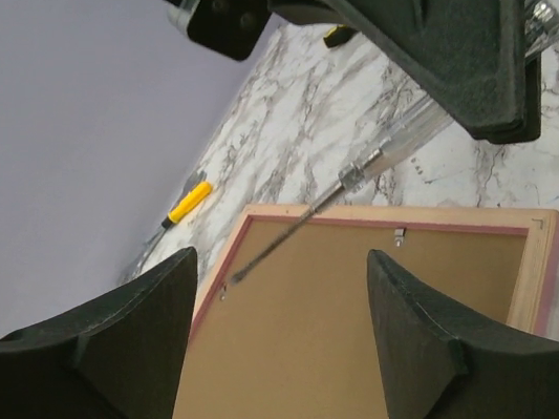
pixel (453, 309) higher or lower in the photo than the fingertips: Lower.
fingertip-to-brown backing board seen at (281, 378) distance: 8.8 inches.
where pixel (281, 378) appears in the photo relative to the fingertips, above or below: Below.
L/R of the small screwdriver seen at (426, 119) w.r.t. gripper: Right.
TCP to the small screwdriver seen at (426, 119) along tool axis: 0.4 inches.
